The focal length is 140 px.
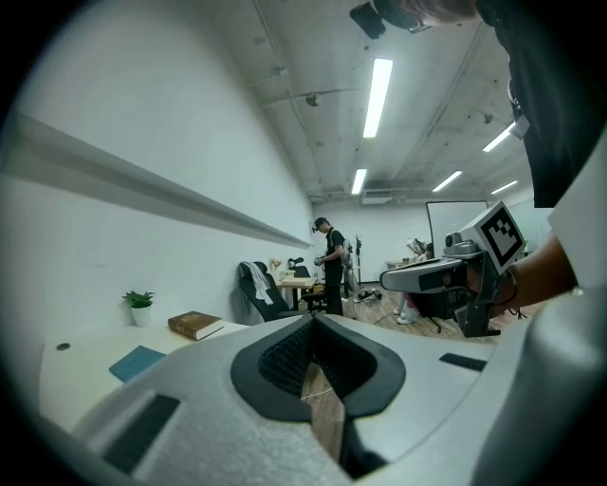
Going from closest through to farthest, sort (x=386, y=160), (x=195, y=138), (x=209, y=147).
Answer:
(x=195, y=138), (x=209, y=147), (x=386, y=160)

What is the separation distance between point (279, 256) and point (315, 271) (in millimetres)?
2046

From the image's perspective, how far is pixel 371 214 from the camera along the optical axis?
15.292 feet

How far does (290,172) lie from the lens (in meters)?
2.796

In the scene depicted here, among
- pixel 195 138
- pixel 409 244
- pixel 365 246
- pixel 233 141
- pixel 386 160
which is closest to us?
pixel 195 138

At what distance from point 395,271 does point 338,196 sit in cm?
491.2

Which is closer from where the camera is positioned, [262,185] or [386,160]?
[262,185]

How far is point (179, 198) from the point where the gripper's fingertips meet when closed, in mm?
1121

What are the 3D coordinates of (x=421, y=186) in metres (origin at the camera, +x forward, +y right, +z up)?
(4.002, 3.930, 1.974)

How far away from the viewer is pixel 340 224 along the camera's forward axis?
486.0cm

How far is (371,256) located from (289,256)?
2954 mm

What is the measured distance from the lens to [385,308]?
7.805ft

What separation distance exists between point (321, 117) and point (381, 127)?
1.221 m

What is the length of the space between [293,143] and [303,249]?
2550 mm

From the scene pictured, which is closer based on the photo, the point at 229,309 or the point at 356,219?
the point at 229,309

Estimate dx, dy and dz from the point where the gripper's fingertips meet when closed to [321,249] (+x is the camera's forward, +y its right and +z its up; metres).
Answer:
(4.924, 0.459, -0.148)

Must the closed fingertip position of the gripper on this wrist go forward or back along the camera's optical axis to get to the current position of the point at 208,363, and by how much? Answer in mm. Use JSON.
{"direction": "back", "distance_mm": 66}

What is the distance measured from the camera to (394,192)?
424.9cm

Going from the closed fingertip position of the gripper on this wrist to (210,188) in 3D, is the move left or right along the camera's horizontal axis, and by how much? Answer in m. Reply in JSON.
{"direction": "left", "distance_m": 0.679}

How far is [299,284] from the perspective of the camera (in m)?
1.734

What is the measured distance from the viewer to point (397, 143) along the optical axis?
2.530m

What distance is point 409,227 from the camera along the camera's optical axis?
4298 mm

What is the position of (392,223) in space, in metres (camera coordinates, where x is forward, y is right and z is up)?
(4.452, 2.869, 0.681)

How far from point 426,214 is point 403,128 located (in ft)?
11.056

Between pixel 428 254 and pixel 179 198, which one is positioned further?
pixel 428 254

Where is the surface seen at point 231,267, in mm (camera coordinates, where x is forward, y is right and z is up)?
(1241, -711, -223)

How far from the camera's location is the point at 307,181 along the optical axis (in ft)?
12.415
